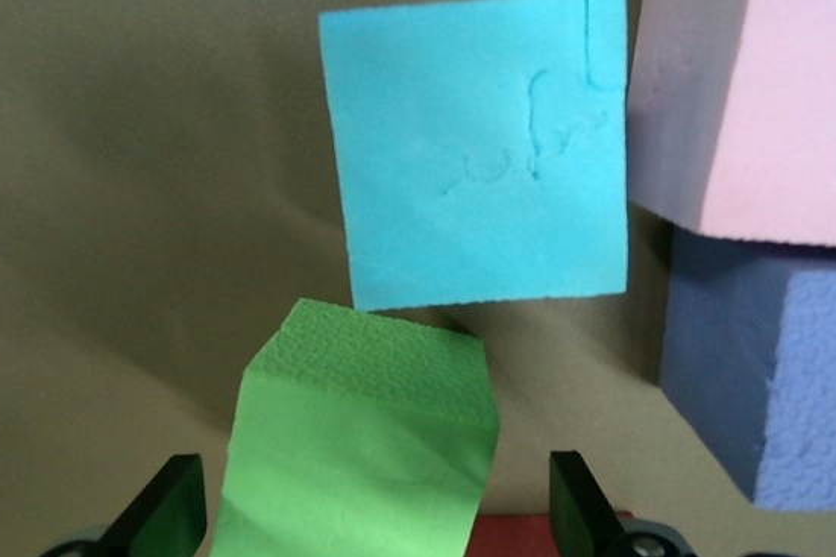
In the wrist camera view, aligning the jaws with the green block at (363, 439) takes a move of 0 centimeters left and 2 centimeters up.
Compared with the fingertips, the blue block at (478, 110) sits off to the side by 2 centimeters right.
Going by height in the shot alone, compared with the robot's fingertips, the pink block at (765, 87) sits higher.
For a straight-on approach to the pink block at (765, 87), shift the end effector 8 centimeters right and 10 centimeters up.
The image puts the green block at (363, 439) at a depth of 13 centimeters.
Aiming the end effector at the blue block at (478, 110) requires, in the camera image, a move up.
